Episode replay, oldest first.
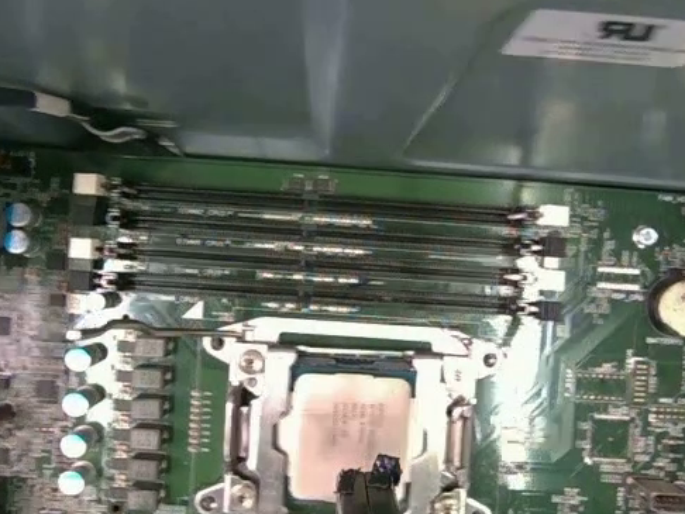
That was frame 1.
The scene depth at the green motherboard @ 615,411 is 19.8 cm.
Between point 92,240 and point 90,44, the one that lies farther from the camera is point 92,240.
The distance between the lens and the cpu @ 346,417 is 18.6 cm.
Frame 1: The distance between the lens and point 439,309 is 19.4 cm.
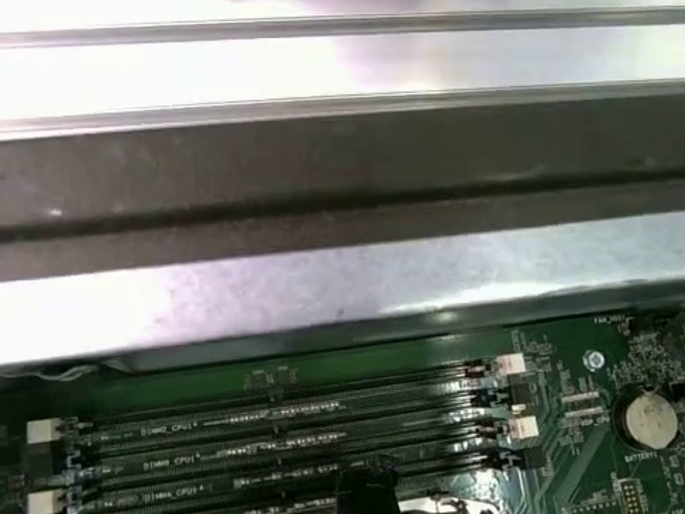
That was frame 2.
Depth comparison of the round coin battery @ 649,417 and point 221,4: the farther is point 221,4.
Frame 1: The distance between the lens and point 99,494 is 18.9 cm.
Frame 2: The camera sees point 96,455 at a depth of 17.4 cm.
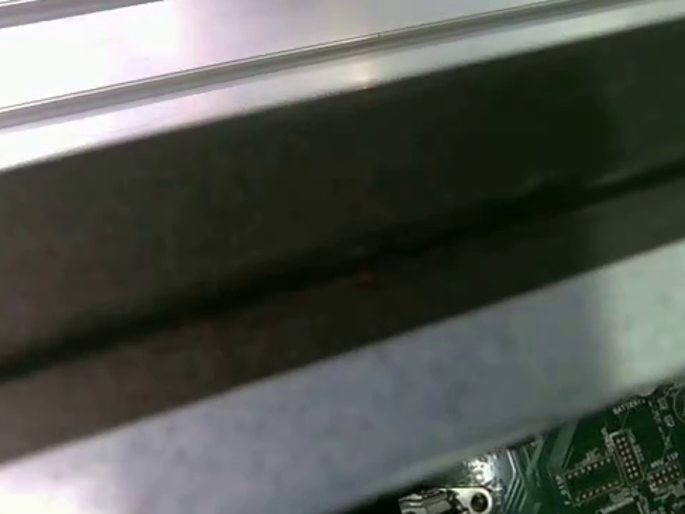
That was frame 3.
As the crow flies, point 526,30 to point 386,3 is 5.8 cm.
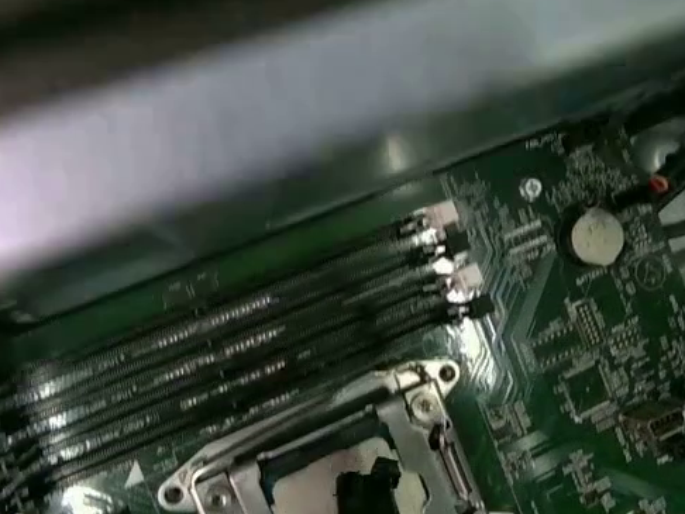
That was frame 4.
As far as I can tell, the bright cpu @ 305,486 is 16.8 cm from the camera.
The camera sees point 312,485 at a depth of 16.8 cm.
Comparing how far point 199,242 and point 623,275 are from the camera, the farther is point 623,275.
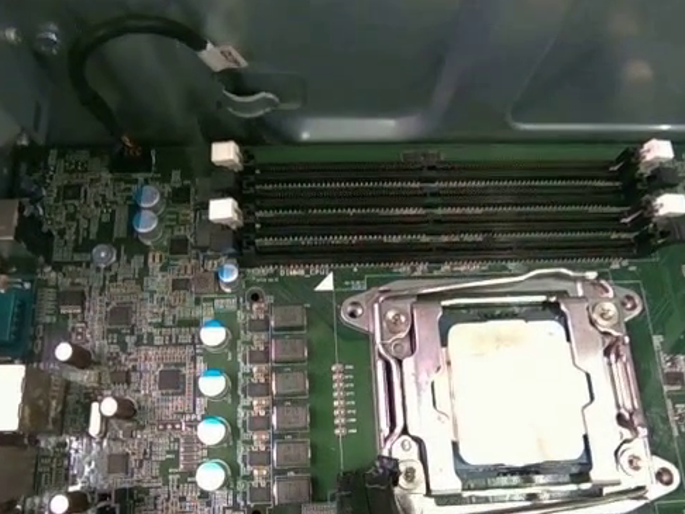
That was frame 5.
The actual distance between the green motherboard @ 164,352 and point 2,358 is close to 4.8 cm.
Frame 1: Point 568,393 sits 19.8 cm from the camera.
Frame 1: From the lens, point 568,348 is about 19.8 cm away.
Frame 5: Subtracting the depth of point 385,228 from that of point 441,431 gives -2.7 cm.
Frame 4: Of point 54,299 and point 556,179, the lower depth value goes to point 54,299.
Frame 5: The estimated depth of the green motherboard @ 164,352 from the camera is 17.5 cm.
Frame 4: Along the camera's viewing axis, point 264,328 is 17.5 cm out.
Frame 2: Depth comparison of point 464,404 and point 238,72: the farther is point 238,72.
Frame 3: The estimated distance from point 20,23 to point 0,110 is 3.4 cm.
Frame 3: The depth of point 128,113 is 19.4 cm.
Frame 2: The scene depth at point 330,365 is 19.4 cm.
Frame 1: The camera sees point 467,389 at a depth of 19.1 cm.
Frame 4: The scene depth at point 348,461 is 17.1 cm.
